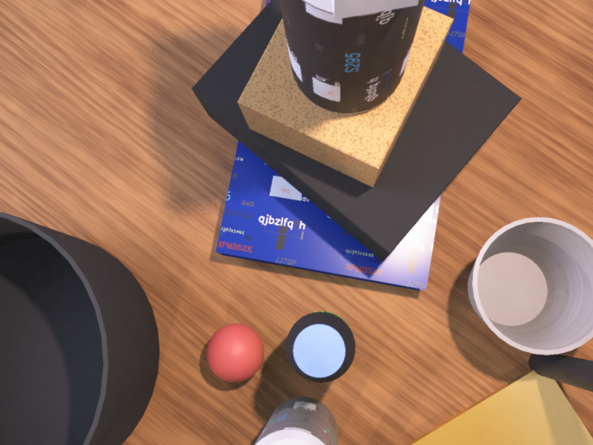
The distance of the ball at (235,352) from the bottle at (320,346) is about 99 mm.
When the ball at (235,352) and the bottle at (320,346) are compared by distance to the camera, the closer is the bottle.
The distance between the lens and point (58,289) is 473 mm.
The distance separating the cup at (536,285) and point (509,169) is roughly 93 mm.
The photo places the cup at (536,285) at a depth of 450 mm.
